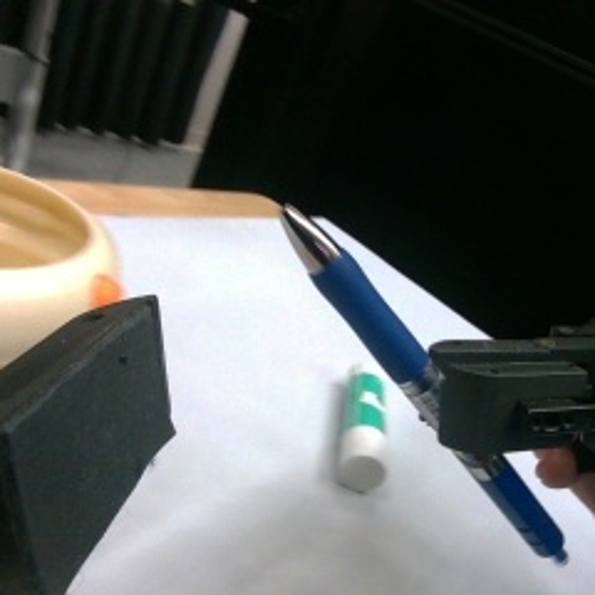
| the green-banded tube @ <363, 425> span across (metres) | 0.027 |
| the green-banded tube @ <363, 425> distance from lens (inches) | 12.0 |
